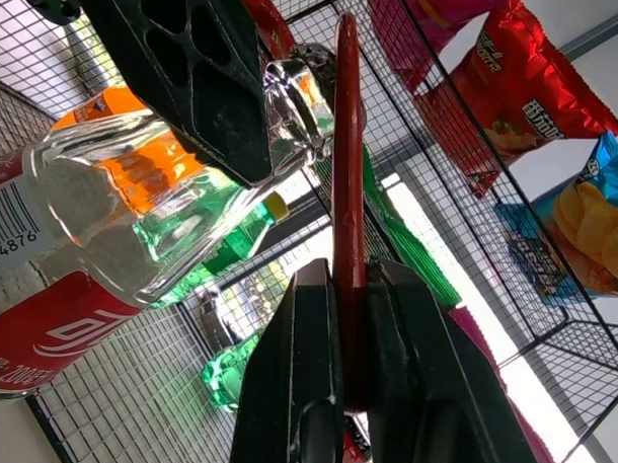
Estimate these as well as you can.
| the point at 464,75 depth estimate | 36 cm |
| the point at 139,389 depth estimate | 27 cm |
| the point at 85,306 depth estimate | 12 cm |
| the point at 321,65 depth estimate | 11 cm |
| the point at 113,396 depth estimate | 24 cm |
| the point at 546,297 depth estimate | 41 cm |
